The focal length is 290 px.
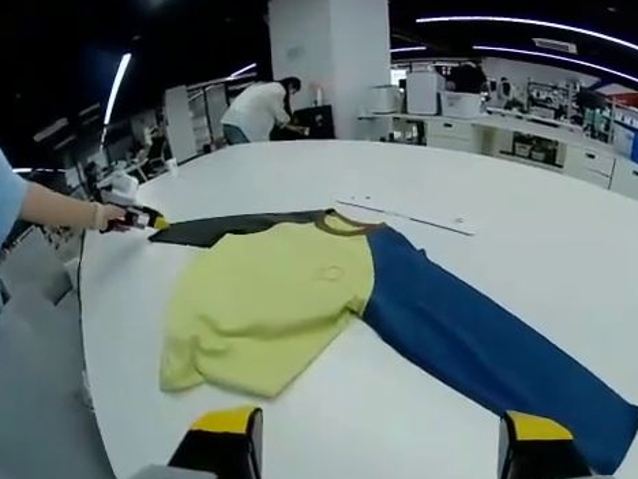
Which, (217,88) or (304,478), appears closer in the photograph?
(304,478)

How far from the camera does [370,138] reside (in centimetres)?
297.5

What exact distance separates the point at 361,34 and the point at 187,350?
3.31 m

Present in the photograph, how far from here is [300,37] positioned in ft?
8.52

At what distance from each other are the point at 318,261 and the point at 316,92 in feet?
9.09

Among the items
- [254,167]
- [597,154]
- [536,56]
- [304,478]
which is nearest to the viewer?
[304,478]

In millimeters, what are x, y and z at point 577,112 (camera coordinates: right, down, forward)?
(4672, -2752, 3454)

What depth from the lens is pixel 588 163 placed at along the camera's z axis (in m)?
1.30

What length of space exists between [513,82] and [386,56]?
13.219ft

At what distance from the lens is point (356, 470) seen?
16.0 centimetres

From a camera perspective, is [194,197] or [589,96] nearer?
[194,197]

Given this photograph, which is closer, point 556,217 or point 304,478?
point 304,478

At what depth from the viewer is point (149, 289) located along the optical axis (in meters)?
0.44

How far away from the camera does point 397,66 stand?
535.3cm

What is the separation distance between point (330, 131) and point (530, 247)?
2634 mm

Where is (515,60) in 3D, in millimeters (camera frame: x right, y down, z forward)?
(3938, -4192, 4319)

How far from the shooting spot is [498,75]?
4.78m

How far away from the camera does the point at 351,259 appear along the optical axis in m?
0.40

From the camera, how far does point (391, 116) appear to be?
2375mm

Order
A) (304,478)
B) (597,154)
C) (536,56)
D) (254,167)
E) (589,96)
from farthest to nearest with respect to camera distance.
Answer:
(536,56) → (589,96) → (597,154) → (254,167) → (304,478)

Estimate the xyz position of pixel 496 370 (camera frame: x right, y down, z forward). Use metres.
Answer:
(0.157, 0.116, 0.202)

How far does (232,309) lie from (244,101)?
2.17m

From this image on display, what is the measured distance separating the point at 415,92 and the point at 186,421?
2.56 metres
